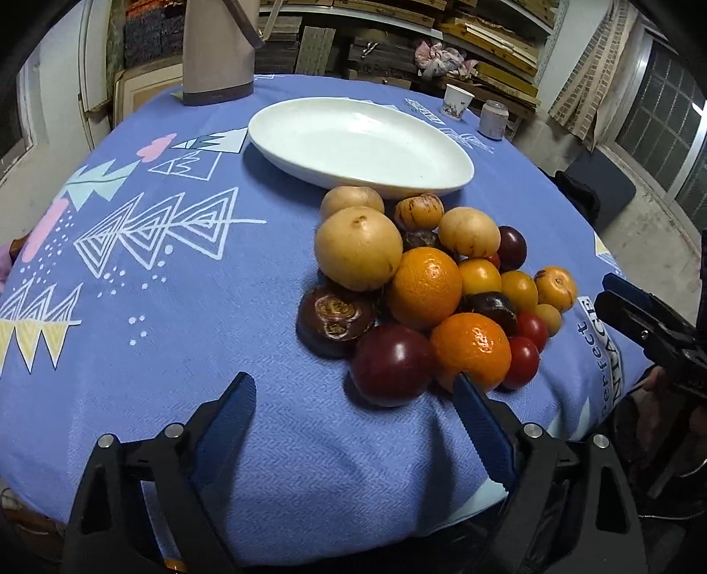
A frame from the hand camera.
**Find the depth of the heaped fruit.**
13.6cm

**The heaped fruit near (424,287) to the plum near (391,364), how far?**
4.6cm

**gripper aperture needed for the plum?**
3.8cm

